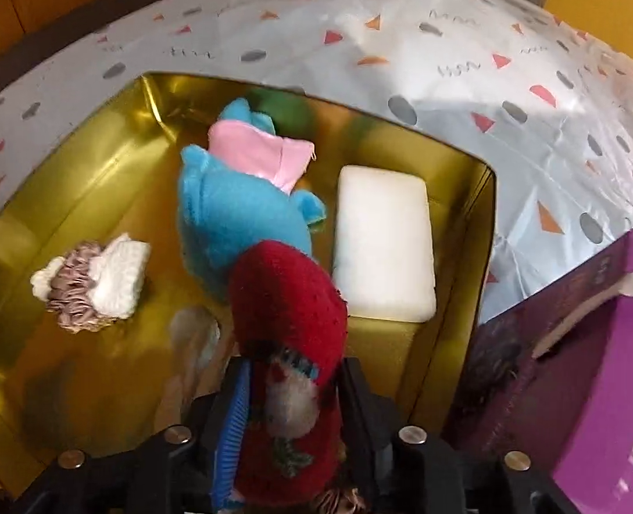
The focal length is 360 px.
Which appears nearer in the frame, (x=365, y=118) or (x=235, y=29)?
(x=365, y=118)

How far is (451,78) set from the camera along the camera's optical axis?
1.041ft

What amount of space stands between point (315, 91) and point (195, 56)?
16.6cm

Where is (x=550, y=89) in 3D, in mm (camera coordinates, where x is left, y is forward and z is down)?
(-291, 336, -209)

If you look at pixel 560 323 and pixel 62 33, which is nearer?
pixel 560 323

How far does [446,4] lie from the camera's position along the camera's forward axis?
37.4 cm

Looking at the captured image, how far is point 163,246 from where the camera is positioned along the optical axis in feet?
0.709

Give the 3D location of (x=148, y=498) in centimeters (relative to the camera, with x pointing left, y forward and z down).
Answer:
(3.1, 5.1, 4.6)

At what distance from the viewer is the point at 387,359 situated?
0.608ft

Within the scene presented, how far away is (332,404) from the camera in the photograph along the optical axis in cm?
11.5

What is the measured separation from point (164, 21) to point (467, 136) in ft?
1.499

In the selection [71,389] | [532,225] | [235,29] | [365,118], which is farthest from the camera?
[235,29]

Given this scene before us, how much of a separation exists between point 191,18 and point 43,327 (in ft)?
1.487

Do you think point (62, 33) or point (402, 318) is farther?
point (62, 33)

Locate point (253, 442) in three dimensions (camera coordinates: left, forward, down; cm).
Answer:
(2.0, 10.6, 6.2)

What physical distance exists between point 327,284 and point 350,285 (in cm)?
4.9

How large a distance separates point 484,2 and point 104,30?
0.601 meters

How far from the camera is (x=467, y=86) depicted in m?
0.317

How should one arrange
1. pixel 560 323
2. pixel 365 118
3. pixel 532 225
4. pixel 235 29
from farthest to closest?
pixel 235 29
pixel 532 225
pixel 365 118
pixel 560 323

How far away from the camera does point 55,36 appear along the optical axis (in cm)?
45.4

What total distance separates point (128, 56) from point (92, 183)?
24.2 centimetres

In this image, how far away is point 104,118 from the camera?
0.226 m

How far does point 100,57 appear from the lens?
0.371 m
